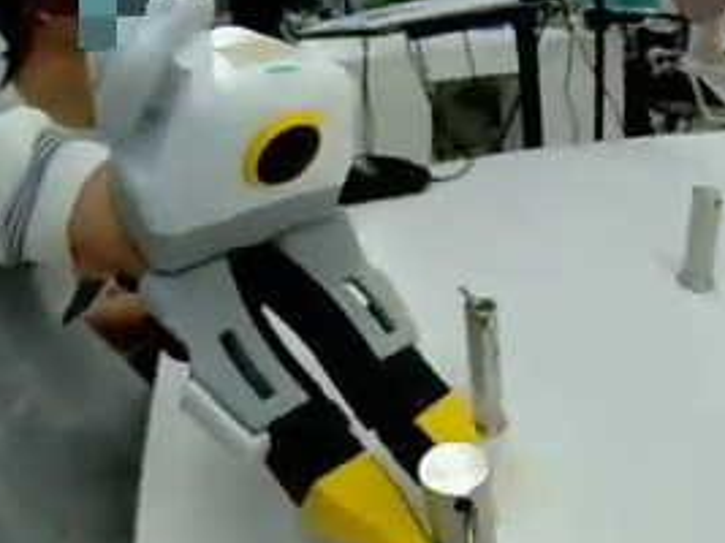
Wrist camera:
Query: the depth at the surface at (248, 134) (meters)? Return JSON.
Result: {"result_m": 0.156}
Query: Find the depth of the surface at (101, 449). Use meters. Return JSON.
Result: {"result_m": 0.271}
Query: Find out if the surface at (270, 376) is farther than 0.4m from the camera
Return JSON.
Result: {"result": false}
Query: From where this photo was taken, how far away is the surface at (400, 180) (meters)? Return JSON.
Result: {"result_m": 0.538}
Query: How far from the camera would you say the surface at (718, 44) is (meters)? Return JSON.
Result: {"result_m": 1.872}
Query: What's the depth of the surface at (93, 245) in this frame (meters)? Return JSON.
Result: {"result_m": 0.215}
Query: What's the distance to the surface at (639, 74) from the camera position (meters)? Return JSON.
Result: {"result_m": 2.172}
